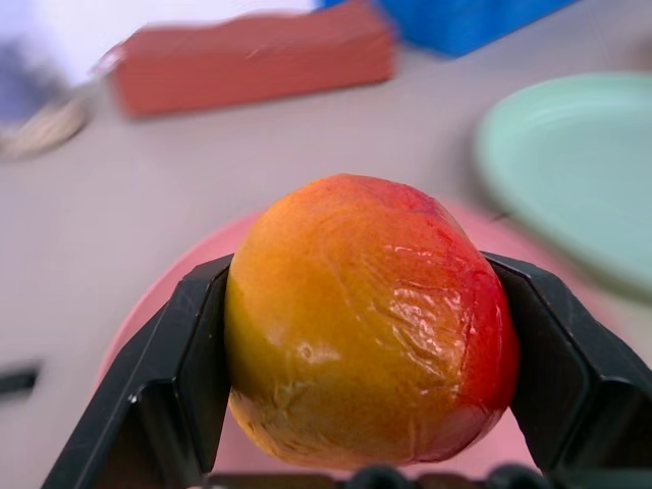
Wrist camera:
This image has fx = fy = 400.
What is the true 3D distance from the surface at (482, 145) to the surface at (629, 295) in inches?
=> 4.5
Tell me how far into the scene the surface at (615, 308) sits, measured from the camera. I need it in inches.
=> 6.8
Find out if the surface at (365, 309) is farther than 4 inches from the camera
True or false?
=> False.
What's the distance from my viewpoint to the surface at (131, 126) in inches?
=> 14.2
